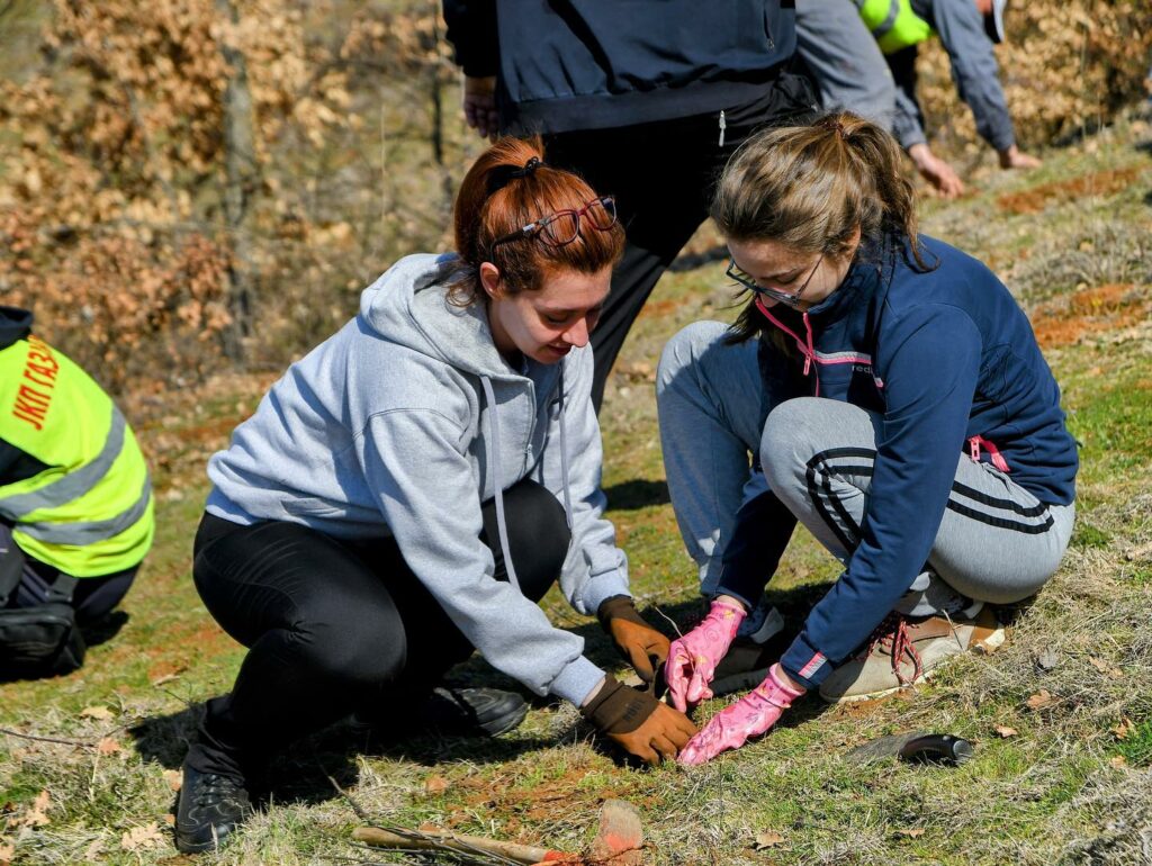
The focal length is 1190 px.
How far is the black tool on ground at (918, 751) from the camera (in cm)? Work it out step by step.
Edge pixels: (854, 749), (974, 752)
Real size ≈ 26.0 cm
Size in the image = sqrt((974 - 854)^2 + (752 - 749)^2) = 120 px
Depth = focal length * real size / size in the image = 1190 * 26.0 / 120 = 257.8 cm
